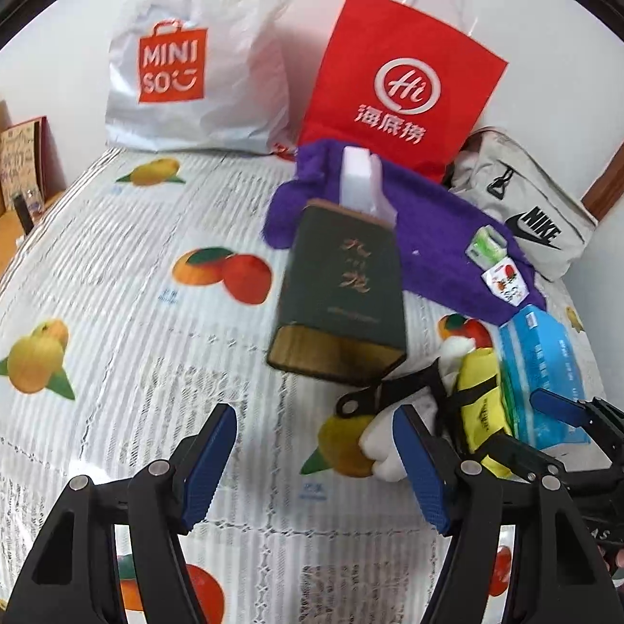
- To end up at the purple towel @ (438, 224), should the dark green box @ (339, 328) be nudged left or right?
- right
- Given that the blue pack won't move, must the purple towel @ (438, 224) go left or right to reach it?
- right
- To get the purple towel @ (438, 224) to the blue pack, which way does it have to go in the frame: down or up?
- down
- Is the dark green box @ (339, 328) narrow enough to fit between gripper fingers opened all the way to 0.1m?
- yep
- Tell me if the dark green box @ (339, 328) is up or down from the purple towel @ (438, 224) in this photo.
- down
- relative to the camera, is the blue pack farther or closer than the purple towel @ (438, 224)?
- closer
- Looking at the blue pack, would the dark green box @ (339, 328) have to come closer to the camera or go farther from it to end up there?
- farther
